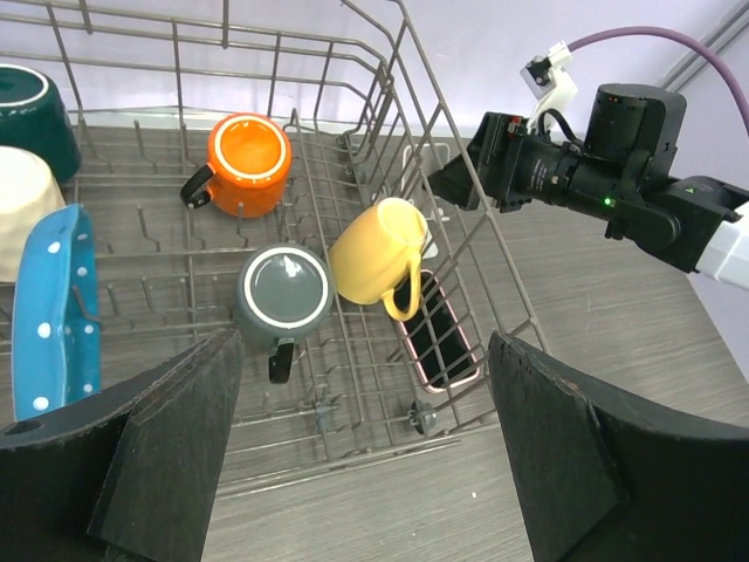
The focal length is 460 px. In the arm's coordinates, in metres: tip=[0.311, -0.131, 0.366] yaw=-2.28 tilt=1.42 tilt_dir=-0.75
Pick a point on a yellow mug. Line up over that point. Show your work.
Yellow mug: pixel (376, 252)
Spot straight below the gripper: (261, 480)
Gap right in the image ≈ 0.072 m
Gap up in the image ≈ 0.190 m
Image right, in the arm's axes = (cos(yaw), sin(yaw)) = (cos(-2.28), sin(-2.28)) = (-0.651, -0.759)
Image up, in the arm's axes = (-sin(yaw), cos(yaw)) = (0.759, -0.651)
Move = gap right * image right + gap up * image up = 0.072 * (-0.651, -0.759) + 0.190 * (0.759, -0.651) = (0.097, -0.178) m
New position = tip + move = (0.311, -0.131) + (0.097, -0.178) = (0.408, -0.309) m
Length of the move = sqrt(0.097^2 + (-0.178)^2) = 0.203 m
Lined up before moving (within 0.02 m)? 0.203 >= 0.02, so no
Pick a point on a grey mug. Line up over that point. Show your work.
Grey mug: pixel (284, 283)
Spot straight below the gripper: (261, 480)
Gap right in the image ≈ -0.010 m (measured in the arm's xy plane; from this camera angle, the point appears right of the landing spot)
Gap up in the image ≈ 0.140 m
Image right, in the arm's axes = (cos(yaw), sin(yaw)) = (cos(-2.28), sin(-2.28)) = (-0.651, -0.759)
Image up, in the arm's axes = (-sin(yaw), cos(yaw)) = (0.759, -0.651)
Move = gap right * image right + gap up * image up = -0.010 * (-0.651, -0.759) + 0.140 * (0.759, -0.651) = (0.113, -0.084) m
New position = tip + move = (0.311, -0.131) + (0.113, -0.084) = (0.424, -0.215) m
Length of the move = sqrt(0.113^2 + (-0.084)^2) = 0.141 m
Lined up before moving (within 0.02 m)? 0.141 >= 0.02, so no
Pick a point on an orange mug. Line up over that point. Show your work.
Orange mug: pixel (246, 172)
Spot straight below the gripper: (261, 480)
Gap right in the image ≈ -0.058 m
Gap up in the image ≈ 0.268 m
Image right, in the arm's axes = (cos(yaw), sin(yaw)) = (cos(-2.28), sin(-2.28)) = (-0.651, -0.759)
Image up, in the arm's axes = (-sin(yaw), cos(yaw)) = (0.759, -0.651)
Move = gap right * image right + gap up * image up = -0.058 * (-0.651, -0.759) + 0.268 * (0.759, -0.651) = (0.241, -0.130) m
New position = tip + move = (0.311, -0.131) + (0.241, -0.130) = (0.552, -0.261) m
Length of the move = sqrt(0.241^2 + (-0.130)^2) = 0.274 m
Lined up before moving (within 0.02 m)? 0.274 >= 0.02, so no
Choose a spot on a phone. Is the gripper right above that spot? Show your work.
Phone: pixel (453, 348)
Spot straight below the gripper: (261, 480)
Gap right in the image ≈ 0.209 m
Gap up in the image ≈ 0.157 m
Image right, in the arm's axes = (cos(yaw), sin(yaw)) = (cos(-2.28), sin(-2.28)) = (-0.651, -0.759)
Image up, in the arm's axes = (-sin(yaw), cos(yaw)) = (0.759, -0.651)
Move = gap right * image right + gap up * image up = 0.209 * (-0.651, -0.759) + 0.157 * (0.759, -0.651) = (-0.017, -0.261) m
New position = tip + move = (0.311, -0.131) + (-0.017, -0.261) = (0.294, -0.392) m
Length of the move = sqrt((-0.017)^2 + (-0.261)^2) = 0.262 m
Lined up (within 0.02 m)? 0.262 >= 0.02, so no
